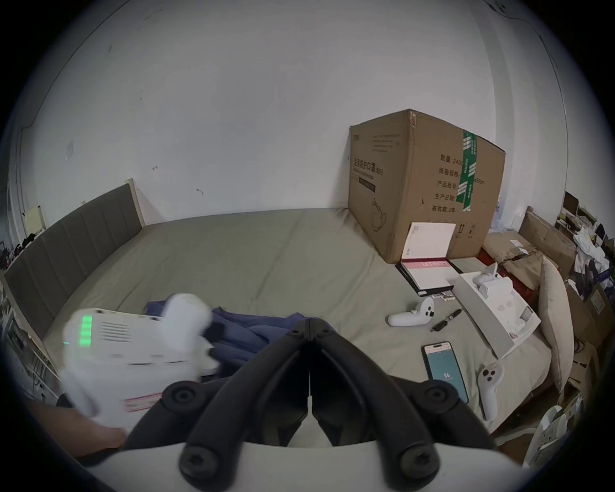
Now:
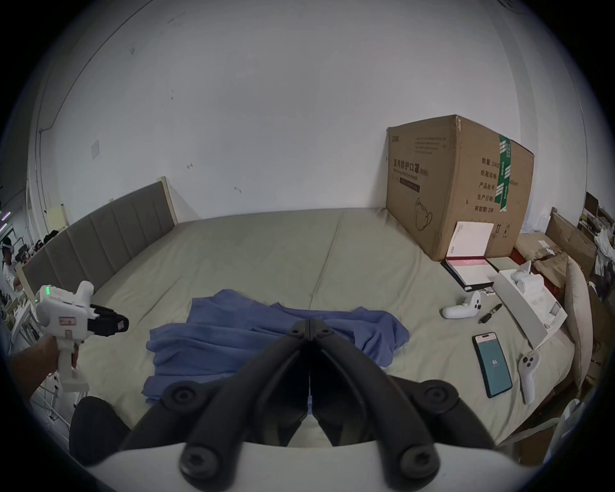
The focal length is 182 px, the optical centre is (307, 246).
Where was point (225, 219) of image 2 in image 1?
[188, 221]
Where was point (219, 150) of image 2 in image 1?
[182, 152]
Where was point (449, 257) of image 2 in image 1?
[404, 259]
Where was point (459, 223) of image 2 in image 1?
[414, 224]
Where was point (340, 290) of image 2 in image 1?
[281, 295]
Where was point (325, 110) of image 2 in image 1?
[286, 109]
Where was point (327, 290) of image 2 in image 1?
[268, 295]
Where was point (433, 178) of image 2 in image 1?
[388, 177]
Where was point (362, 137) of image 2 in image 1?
[323, 136]
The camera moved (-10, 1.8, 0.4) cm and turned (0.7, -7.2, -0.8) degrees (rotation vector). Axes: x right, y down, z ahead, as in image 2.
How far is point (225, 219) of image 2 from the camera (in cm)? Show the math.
Match in image 1: (188, 221)
Lens distortion: too large to triangulate
Depth ≈ 107.3 cm
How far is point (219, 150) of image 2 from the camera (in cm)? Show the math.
Match in image 1: (182, 152)
Lens distortion: too large to triangulate
Depth ≈ 94.2 cm
